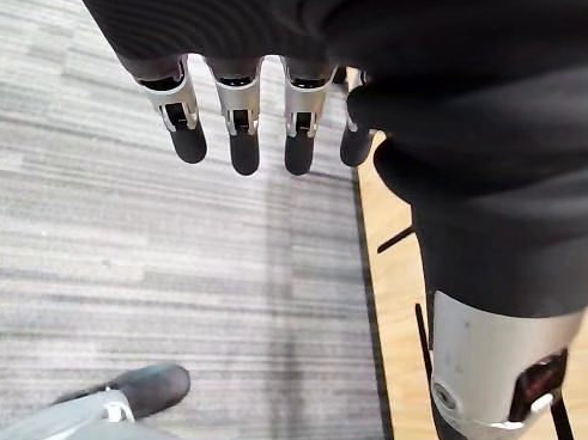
Work out how far the spot at column 467, row 291 is from the spot at column 70, row 126. Give it in inches.

The 3D distance between the spot at column 467, row 291 and the spot at column 70, row 126 comes to 29.7 in.

Where along the depth axis is the spot at column 371, row 374, counting from the camera? Give it in inches.

Relative to the camera, the spot at column 371, row 374 sits at a depth of 25.7 in.

The spot at column 282, row 328 — depth? Give it in inches.

The spot at column 282, row 328 is at a depth of 25.0 in.

What distance separates the spot at column 297, row 99 from the camera? Give it in inches.

Looking through the camera, the spot at column 297, row 99 is about 6.2 in away.

Based on this photo, what's the distance between the spot at column 297, row 99 and the spot at column 282, row 328? Give it in inches.

Measured point to point, the spot at column 297, row 99 and the spot at column 282, row 328 are 21.2 in apart.

I wonder if the spot at column 70, row 126 is further away from the camera than the spot at column 467, row 291.

Yes

